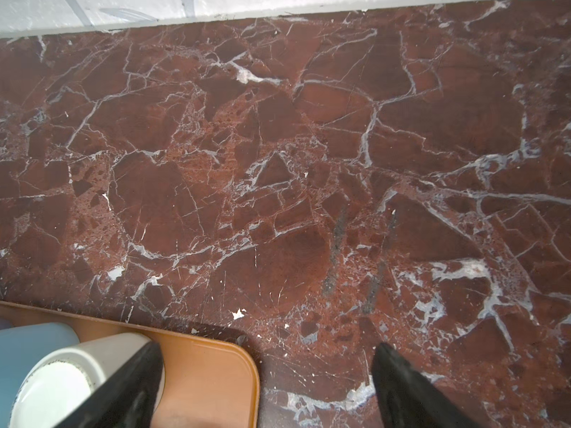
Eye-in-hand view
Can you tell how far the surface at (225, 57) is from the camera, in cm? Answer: 34.6 cm
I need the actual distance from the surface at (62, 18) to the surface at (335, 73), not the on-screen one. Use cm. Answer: 50.7 cm
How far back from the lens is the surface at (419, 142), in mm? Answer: 292 mm
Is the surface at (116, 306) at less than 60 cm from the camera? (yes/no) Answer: yes
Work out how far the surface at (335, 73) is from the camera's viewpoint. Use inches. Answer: 12.8 in
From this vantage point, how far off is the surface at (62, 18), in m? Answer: 0.407 m
